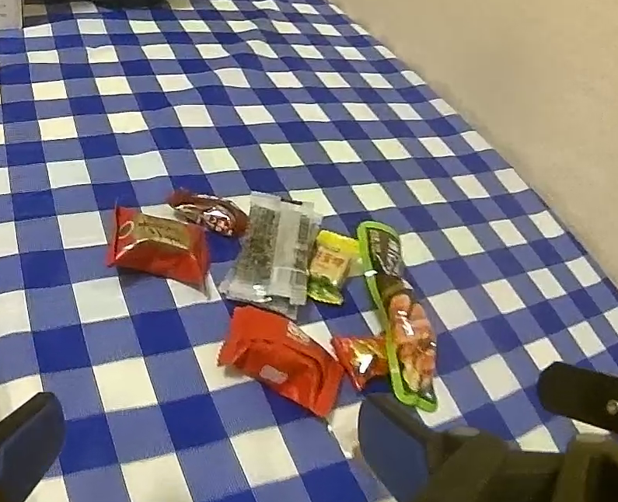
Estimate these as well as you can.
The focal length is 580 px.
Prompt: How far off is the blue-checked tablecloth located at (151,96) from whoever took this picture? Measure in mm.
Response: 459

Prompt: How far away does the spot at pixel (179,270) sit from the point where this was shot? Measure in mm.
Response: 325

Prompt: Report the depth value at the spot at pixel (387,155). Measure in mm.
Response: 496

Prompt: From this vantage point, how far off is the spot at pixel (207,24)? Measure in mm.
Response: 581

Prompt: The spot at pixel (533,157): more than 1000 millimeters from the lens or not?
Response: Nope

